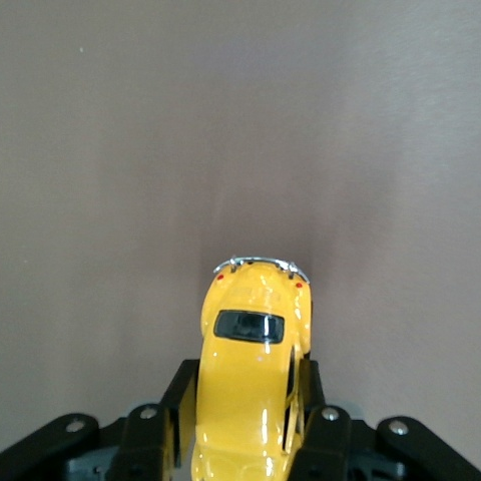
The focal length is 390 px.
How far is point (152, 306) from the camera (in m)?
0.20
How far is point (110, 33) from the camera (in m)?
0.19
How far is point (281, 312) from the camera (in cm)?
14.9
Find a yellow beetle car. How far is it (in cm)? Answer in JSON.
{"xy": [258, 305], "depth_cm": 14.9}
